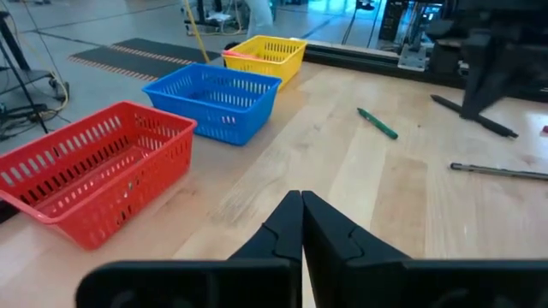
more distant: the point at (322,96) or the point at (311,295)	The point at (322,96)
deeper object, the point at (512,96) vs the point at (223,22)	The point at (223,22)
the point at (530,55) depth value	10.2 inches
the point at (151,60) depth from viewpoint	120.4 inches
